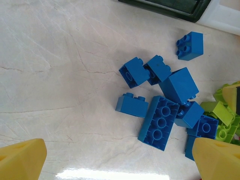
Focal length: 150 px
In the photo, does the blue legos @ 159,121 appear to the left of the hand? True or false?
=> False.
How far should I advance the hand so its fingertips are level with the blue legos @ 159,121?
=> 8.9 centimeters ahead.
